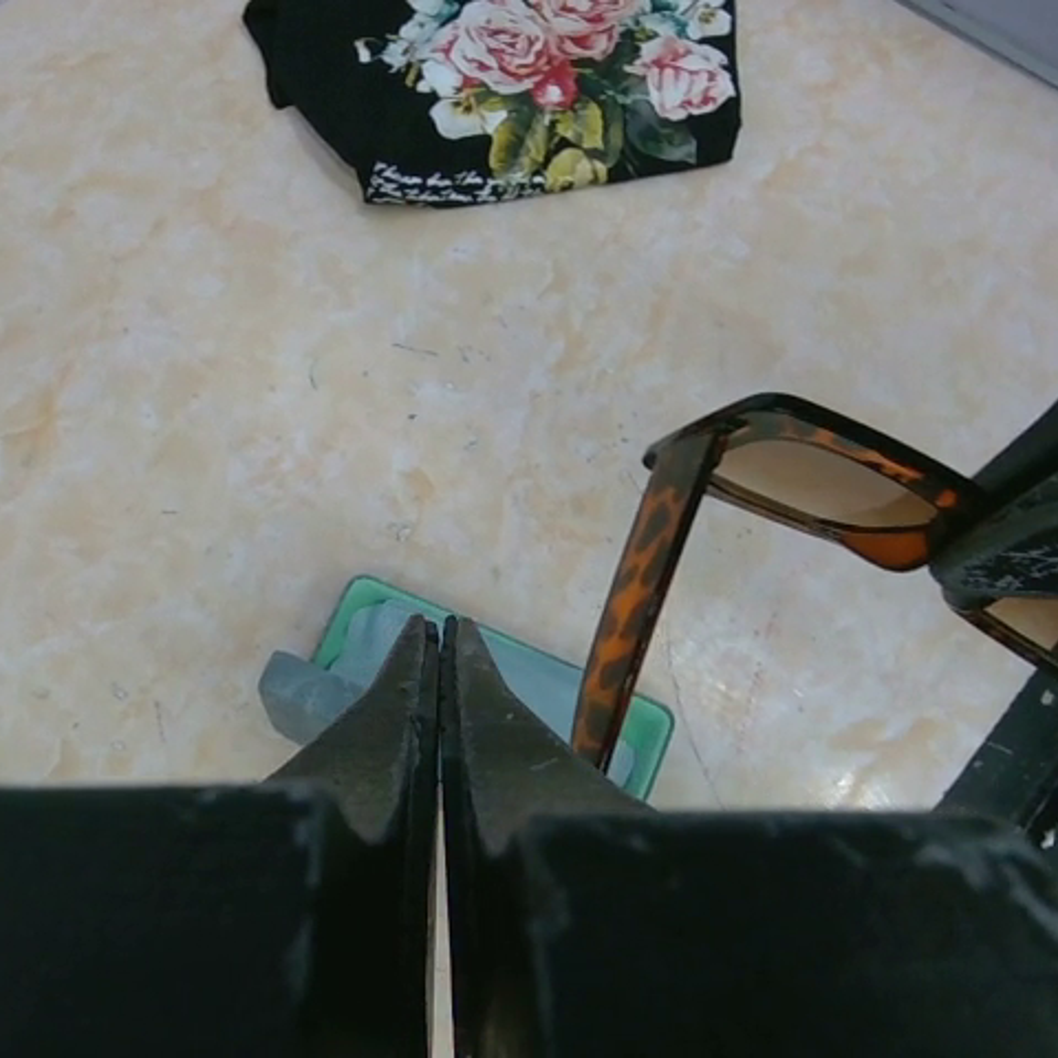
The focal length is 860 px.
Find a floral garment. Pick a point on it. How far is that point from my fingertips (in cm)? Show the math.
Where the fingertips would meet: at (444, 641), depth ~ 14.9 cm
Floral garment: at (538, 93), depth ~ 47.2 cm
Ahead = object depth - fingertip depth = 47.2 - 14.9 = 32.3 cm
Right of the fingertips ~ 5.4 cm
Down from the fingertips ~ -26.0 cm
Straight-line distance = sqrt(ahead**2 + right**2 + down**2) = sqrt(32.3**2 + 5.4**2 + (-26.0)**2) = 41.8 cm
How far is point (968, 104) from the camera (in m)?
0.496
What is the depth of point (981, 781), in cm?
39.5
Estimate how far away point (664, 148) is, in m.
0.478
